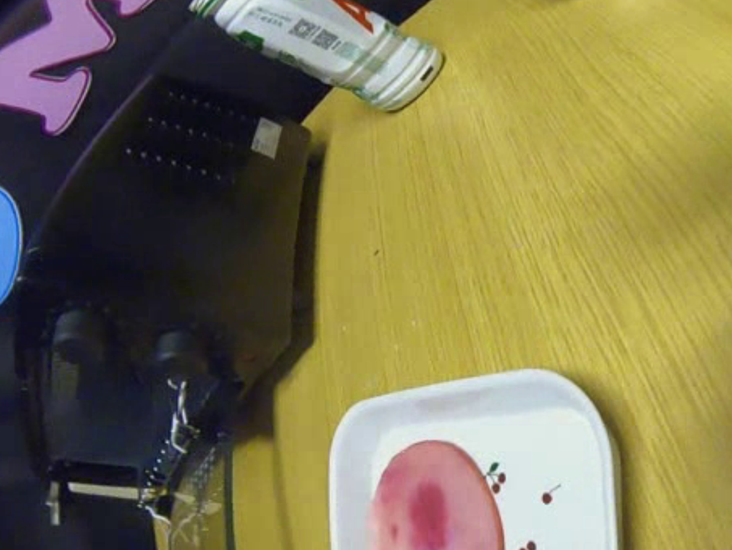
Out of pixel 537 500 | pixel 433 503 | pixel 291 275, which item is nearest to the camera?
pixel 537 500

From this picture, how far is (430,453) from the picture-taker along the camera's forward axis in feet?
0.648

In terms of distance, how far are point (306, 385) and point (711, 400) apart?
250 mm

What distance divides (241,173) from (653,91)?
286 millimetres

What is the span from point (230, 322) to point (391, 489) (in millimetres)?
152

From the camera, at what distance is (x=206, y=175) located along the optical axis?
0.362 meters

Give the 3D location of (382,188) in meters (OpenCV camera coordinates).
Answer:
(0.006, -0.061, 0.331)

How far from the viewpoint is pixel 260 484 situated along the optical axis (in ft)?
1.174

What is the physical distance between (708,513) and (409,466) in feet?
0.409

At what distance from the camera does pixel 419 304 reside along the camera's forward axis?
0.251 m

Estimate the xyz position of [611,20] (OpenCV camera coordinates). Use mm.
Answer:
(101, -161, 230)

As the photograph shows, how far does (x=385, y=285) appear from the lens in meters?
0.282

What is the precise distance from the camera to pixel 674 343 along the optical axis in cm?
13.5

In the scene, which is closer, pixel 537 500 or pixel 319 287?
pixel 537 500

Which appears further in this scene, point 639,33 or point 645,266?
point 639,33

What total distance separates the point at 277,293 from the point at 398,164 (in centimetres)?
11.4

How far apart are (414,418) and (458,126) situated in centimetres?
18.3

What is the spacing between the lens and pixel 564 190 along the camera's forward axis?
19.9cm

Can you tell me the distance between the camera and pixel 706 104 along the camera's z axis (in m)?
0.160

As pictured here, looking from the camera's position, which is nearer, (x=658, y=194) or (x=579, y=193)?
(x=658, y=194)

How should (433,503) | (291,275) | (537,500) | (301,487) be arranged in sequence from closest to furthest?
(537,500), (433,503), (301,487), (291,275)

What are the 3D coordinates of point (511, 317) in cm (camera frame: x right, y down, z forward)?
(5.6, 1.9, 19.7)

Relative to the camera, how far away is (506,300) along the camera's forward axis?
0.665 ft
